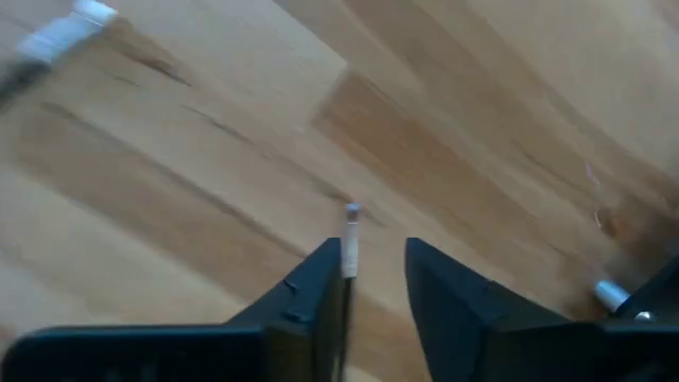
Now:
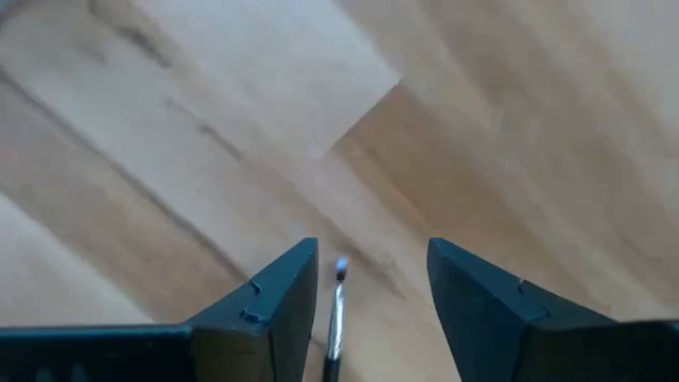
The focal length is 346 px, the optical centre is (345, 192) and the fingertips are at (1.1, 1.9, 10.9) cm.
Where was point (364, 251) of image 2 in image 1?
[348, 195]
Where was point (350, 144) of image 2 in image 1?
[322, 119]
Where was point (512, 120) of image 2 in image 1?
[432, 82]
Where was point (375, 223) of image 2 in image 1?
[351, 174]
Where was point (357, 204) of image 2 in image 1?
[336, 162]
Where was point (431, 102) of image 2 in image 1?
[373, 78]
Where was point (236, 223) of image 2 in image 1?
[251, 192]
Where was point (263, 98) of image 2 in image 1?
[254, 95]
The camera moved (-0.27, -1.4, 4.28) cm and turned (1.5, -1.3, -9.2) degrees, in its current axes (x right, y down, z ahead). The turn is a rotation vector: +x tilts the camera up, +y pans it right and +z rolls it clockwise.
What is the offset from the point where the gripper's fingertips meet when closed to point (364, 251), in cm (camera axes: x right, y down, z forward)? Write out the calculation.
Same point in image 1: (348, 195)
Lens distortion: small
Without the rotation = (348, 195) rotated by (-1.5, 1.3, 9.2) degrees = (355, 205)
Disparity in y = 205 - 251 = -46 px
Pixels from centre = 205 - 192 = 13 px
Depth = (focal length * move down - pixels from centre * move ahead) / disparity = (346 * (-1.4) - 13 * 4.28) / (-46) = (-484.4 - 55.64) / (-46) = -540.04 / (-46) = 11.7 cm
Right of the camera = (x - centre x) * depth / focal length = (364 - 345) * 11.7 / 346 = 0.6 cm
Down from the camera = (y - centre y) * depth / focal length = (251 - 192) * 11.7 / 346 = 2.0 cm
From the fingertips = (right, down, depth) - fingertips = (0.6, 2.0, 11.7) - (1.1, 1.9, 10.9) = (-0.5, 0.1, 0.8) cm
If I closed now, would that point be between the fingertips? maybe
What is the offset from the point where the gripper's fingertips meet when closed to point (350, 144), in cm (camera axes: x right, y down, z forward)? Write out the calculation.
Same point in image 1: (322, 119)
Lens distortion: small
Without the rotation = (322, 119) rotated by (-1.5, 1.3, 9.2) degrees = (341, 126)
Disparity in y = 126 - 144 = -18 px
Pixels from centre = 126 - 192 = -66 px
Depth = (focal length * move down - pixels from centre * move ahead) / disparity = (346 * (-1.4) - (-66) * 4.28) / (-18) = (-484.4 - (-282.48)) / (-18) = -201.92 / (-18) = 11.2 cm
Right of the camera = (x - centre x) * depth / focal length = (350 - 345) * 11.2 / 346 = 0.2 cm
Down from the camera = (y - centre y) * depth / focal length = (144 - 192) * 11.2 / 346 = -1.6 cm
From the fingertips = (right, down, depth) - fingertips = (0.2, -1.6, 11.2) - (1.1, 1.9, 10.9) = (-0.9, -3.5, 0.3) cm
If I closed now, would that point be between the fingertips? no
